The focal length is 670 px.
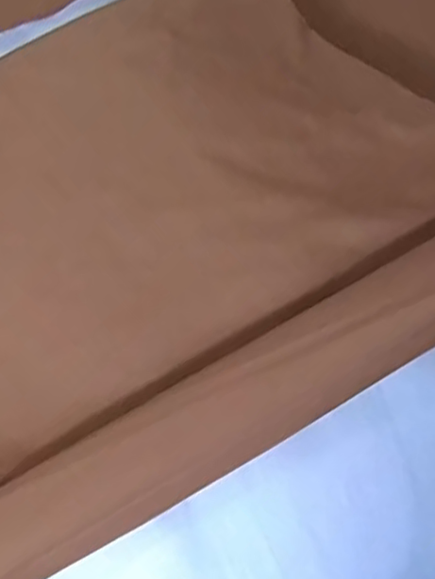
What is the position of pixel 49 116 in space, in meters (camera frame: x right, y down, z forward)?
(-0.115, -0.115, 0.476)

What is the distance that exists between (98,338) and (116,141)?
0.141 m

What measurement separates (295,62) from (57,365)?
0.981 feet

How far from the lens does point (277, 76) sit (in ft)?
1.689

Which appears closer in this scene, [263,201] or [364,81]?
[263,201]

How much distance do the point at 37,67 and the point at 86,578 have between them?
35.3 cm

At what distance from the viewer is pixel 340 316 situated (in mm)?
365

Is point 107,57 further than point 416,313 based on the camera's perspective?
Yes

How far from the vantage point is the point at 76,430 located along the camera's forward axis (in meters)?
0.349

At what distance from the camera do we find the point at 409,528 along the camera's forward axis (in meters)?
0.379

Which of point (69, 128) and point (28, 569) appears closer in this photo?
point (28, 569)

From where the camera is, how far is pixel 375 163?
0.467 m

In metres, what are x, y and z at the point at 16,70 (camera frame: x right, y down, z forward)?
(-0.143, -0.152, 0.501)

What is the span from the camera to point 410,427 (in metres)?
0.398

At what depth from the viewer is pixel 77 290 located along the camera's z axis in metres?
0.412

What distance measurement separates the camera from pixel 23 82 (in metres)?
0.493

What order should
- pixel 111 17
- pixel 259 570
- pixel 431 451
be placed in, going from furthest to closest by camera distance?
pixel 111 17 > pixel 431 451 > pixel 259 570

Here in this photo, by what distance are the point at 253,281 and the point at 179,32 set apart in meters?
0.212

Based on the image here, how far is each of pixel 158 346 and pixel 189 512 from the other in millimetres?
101

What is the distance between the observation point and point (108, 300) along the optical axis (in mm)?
408

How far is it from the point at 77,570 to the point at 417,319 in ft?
0.759

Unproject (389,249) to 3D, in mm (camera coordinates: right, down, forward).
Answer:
(104, -22, 417)

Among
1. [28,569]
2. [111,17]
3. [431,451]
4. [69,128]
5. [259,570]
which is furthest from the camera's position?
[111,17]
